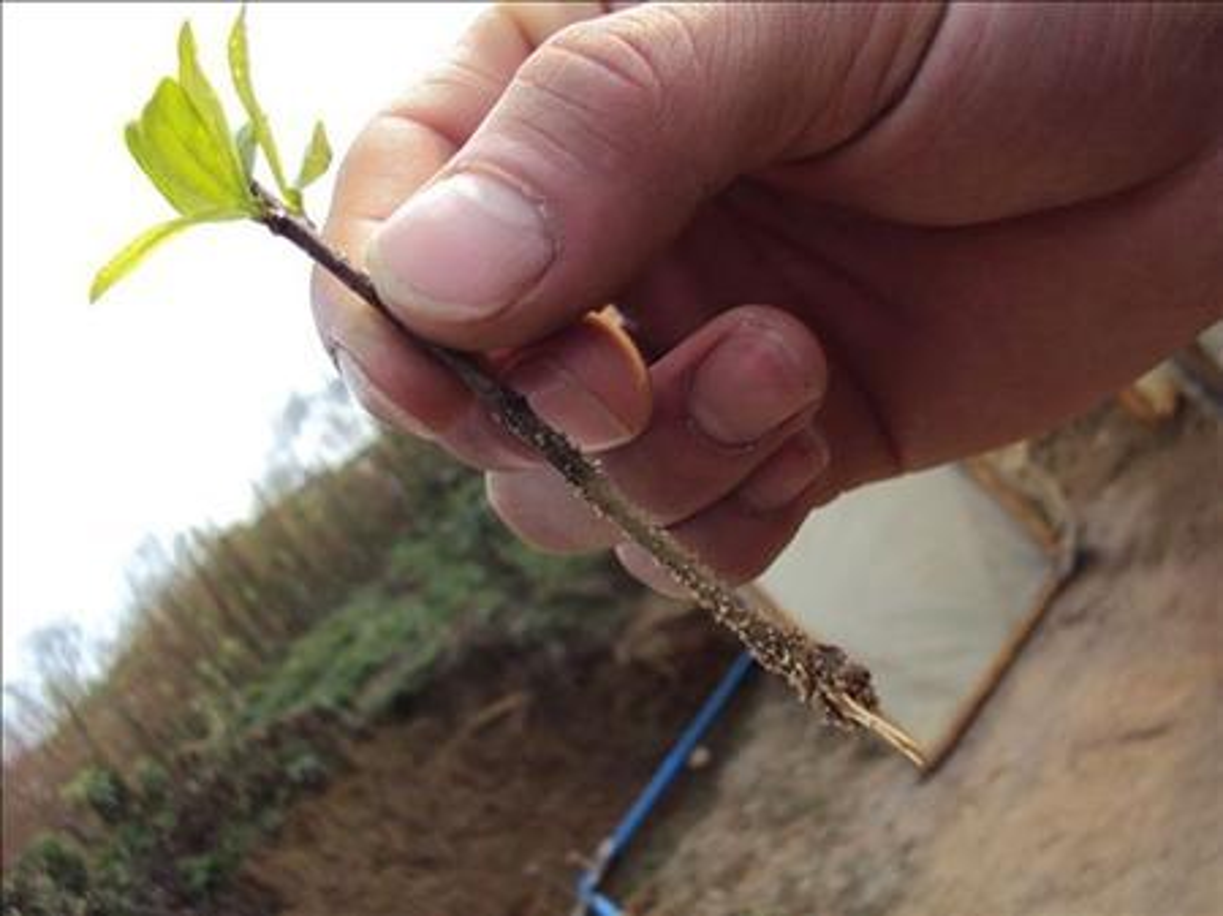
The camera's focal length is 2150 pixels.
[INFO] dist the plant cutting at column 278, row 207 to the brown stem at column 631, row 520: 49 mm.
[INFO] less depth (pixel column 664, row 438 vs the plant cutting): The plant cutting.
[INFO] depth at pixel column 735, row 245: 333 mm.
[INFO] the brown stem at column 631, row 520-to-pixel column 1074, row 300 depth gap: 78 mm.
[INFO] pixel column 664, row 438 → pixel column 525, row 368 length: 42 mm.
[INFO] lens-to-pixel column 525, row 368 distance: 260 mm.
